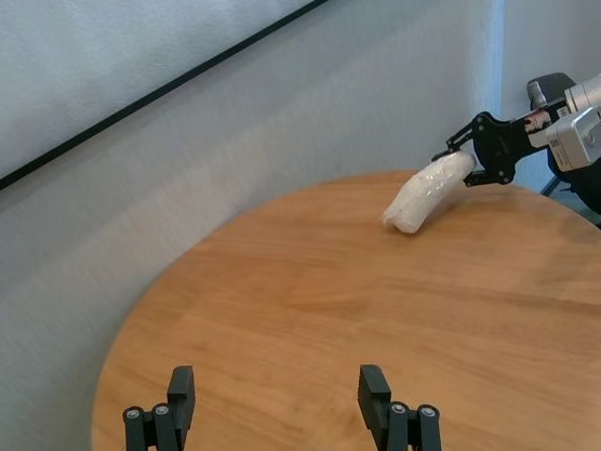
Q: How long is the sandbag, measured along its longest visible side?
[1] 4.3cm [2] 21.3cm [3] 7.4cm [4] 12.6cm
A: [4]
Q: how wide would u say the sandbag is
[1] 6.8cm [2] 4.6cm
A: [2]
